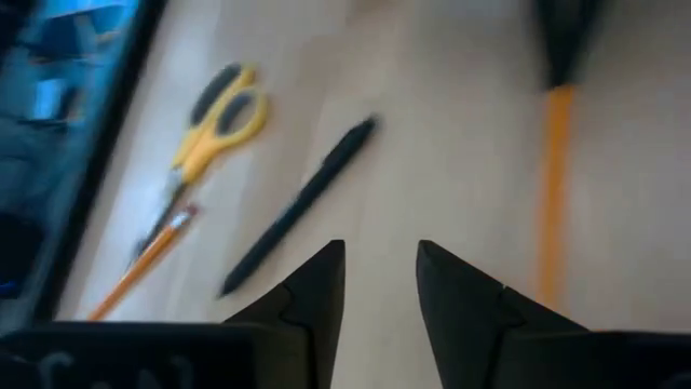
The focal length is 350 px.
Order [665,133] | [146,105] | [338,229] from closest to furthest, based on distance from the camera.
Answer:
1. [665,133]
2. [338,229]
3. [146,105]

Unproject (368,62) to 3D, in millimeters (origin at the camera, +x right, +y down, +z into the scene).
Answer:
(13, -85, 219)

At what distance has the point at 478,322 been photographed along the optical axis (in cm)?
6.6

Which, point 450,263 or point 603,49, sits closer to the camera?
point 450,263

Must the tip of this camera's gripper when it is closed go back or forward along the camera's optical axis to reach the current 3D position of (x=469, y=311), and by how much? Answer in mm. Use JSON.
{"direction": "back", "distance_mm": 40}

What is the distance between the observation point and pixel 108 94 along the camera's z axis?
346 millimetres

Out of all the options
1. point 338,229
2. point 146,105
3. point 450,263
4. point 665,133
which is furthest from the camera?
point 146,105

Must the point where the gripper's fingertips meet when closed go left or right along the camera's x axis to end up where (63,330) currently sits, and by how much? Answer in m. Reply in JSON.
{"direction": "left", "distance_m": 0.039}

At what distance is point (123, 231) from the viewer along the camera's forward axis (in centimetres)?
29.5

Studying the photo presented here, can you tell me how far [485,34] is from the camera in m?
0.186

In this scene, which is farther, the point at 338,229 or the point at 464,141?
the point at 338,229

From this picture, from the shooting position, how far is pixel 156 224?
0.270m

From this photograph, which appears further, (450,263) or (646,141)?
(646,141)

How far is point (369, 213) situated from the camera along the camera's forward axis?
0.623 ft

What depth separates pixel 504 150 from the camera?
0.165 metres

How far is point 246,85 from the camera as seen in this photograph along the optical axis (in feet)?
0.864

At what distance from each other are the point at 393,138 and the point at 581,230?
0.327 ft

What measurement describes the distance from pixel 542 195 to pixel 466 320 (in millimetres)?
105

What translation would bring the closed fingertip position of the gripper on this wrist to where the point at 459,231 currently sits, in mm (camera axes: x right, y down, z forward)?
(42, -3, 55)

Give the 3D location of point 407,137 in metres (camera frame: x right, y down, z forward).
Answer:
(0.032, -0.033, 0.191)

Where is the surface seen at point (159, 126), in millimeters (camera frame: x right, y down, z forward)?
(-172, -64, 314)

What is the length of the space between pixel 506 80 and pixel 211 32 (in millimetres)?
265

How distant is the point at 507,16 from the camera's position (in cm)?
18.2

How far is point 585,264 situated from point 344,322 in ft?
0.365

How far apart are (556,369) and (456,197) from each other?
0.129 metres

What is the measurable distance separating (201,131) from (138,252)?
10.7 cm

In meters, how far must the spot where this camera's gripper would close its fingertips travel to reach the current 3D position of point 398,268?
0.068
